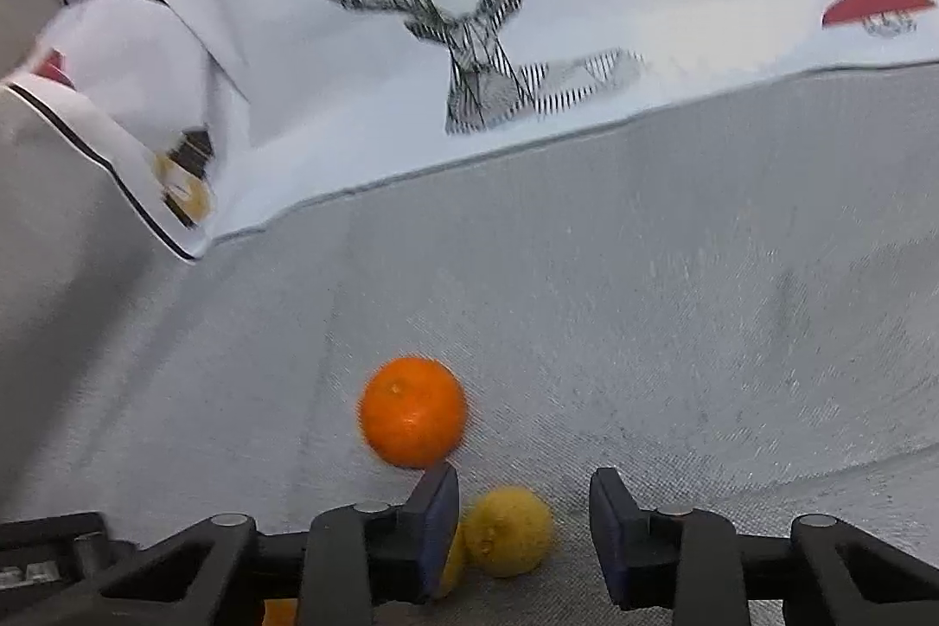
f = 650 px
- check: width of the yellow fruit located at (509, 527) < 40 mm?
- yes
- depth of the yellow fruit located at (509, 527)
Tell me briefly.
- Depth: 178 mm.
